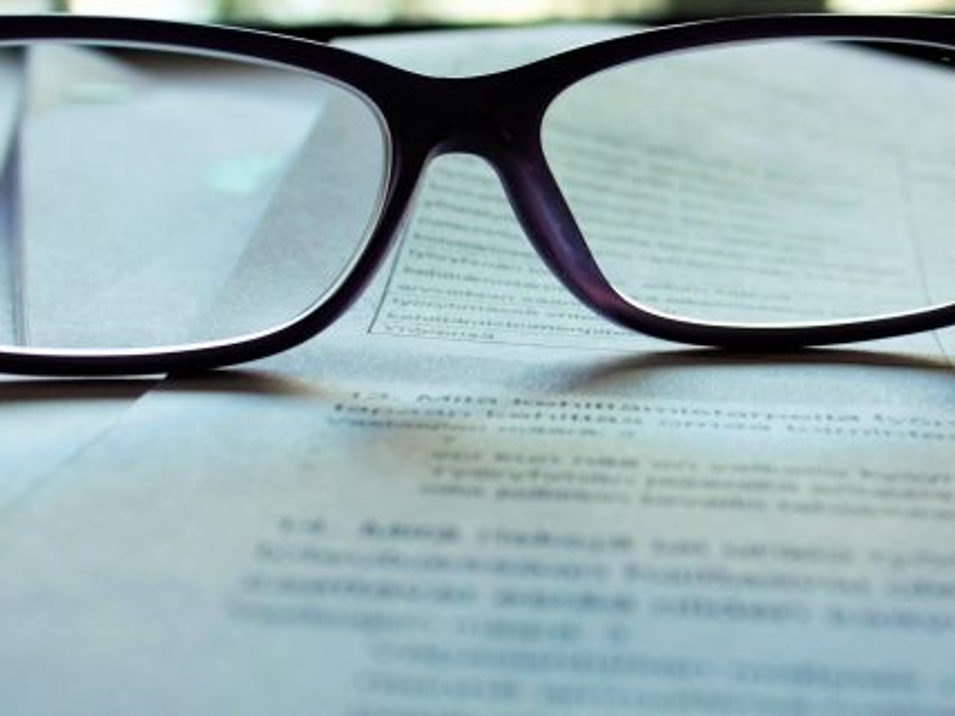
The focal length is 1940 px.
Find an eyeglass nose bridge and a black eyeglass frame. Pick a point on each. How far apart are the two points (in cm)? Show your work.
Eyeglass nose bridge: at (469, 114), depth ≈ 18.1 cm
Black eyeglass frame: at (532, 190), depth ≈ 18.3 cm
Gap in the image plane ≈ 0.9 cm
Depth gap = 18.3 - 18.1 = 0.2 cm
Distance = sqrt(gap in the image plane^2 + depth gap^2) = sqrt(0.9^2 + 0.2^2) = 0.9 cm
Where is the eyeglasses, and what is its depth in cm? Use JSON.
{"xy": [583, 163], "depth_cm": 21.9}
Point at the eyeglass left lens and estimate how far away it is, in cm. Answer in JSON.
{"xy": [103, 195], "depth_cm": 21.1}
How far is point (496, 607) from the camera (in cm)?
13.8
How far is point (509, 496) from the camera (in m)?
0.150
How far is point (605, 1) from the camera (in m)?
0.292
